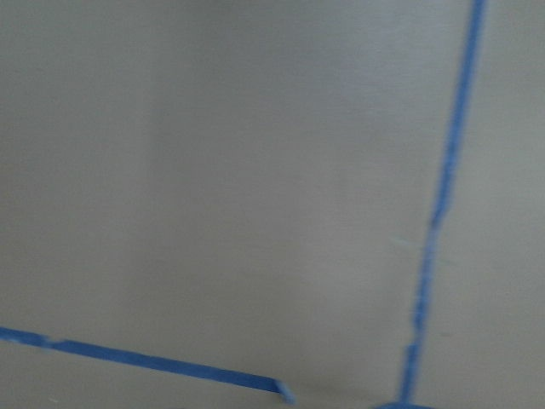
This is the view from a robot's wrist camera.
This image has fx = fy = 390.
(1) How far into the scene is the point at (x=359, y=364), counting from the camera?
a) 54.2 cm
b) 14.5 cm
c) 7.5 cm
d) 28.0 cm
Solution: d) 28.0 cm
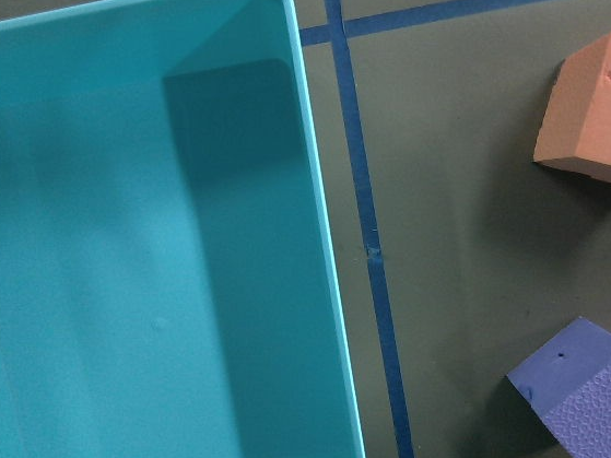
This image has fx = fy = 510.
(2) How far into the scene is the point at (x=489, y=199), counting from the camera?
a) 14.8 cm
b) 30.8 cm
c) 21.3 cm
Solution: b) 30.8 cm
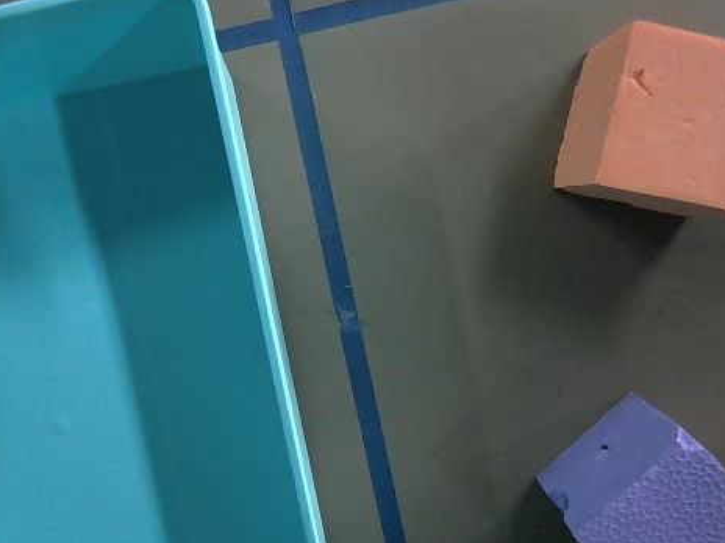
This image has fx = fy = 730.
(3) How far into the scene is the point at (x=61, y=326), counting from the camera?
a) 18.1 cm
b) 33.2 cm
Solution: b) 33.2 cm
